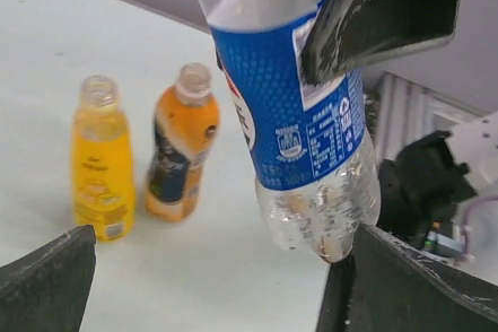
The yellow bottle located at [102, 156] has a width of 5cm.
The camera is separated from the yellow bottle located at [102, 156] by 39cm.
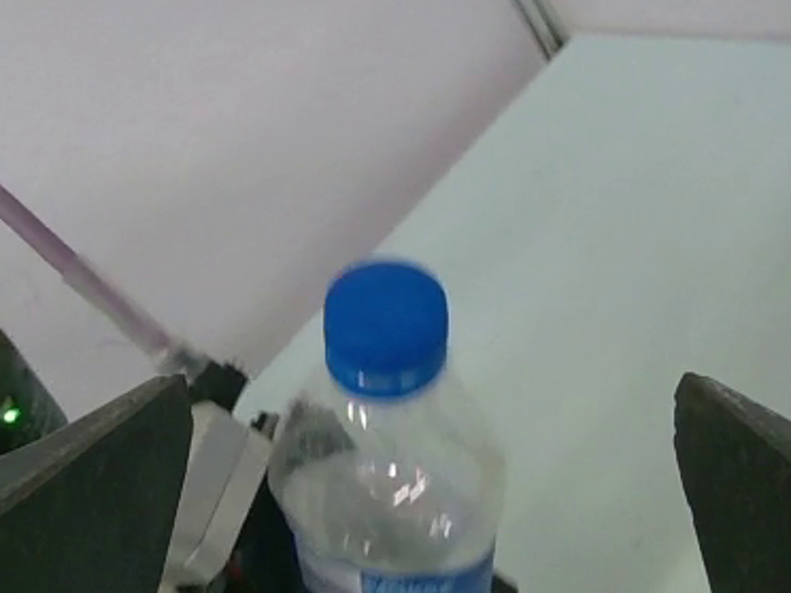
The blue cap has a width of 3cm.
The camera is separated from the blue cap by 20cm.
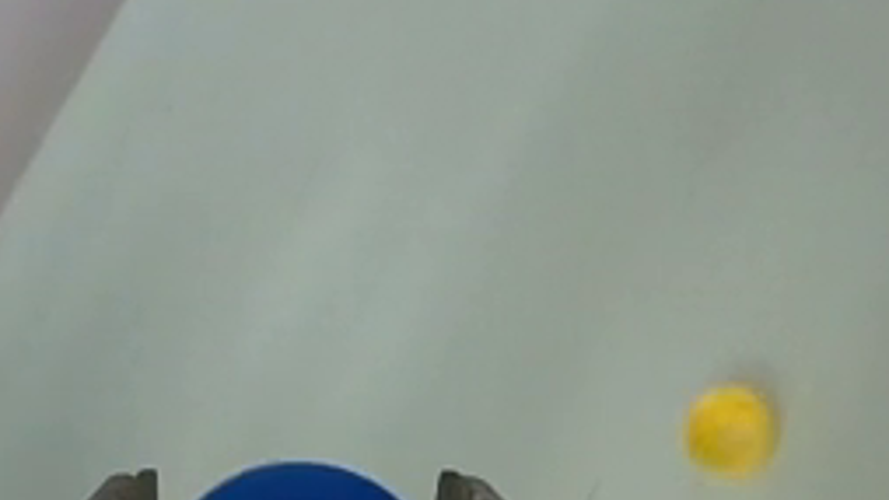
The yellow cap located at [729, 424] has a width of 3cm.
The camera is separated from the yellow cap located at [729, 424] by 46cm.
